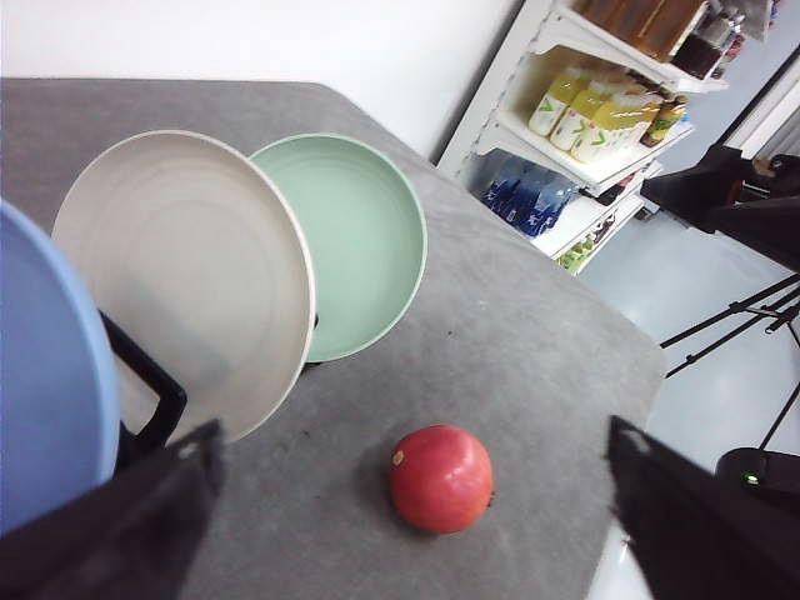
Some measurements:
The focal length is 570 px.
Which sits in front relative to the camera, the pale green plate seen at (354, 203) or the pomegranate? The pomegranate.
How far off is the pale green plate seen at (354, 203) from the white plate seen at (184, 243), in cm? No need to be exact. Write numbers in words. Seventeen centimetres.
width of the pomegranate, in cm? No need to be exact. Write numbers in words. Eight centimetres.
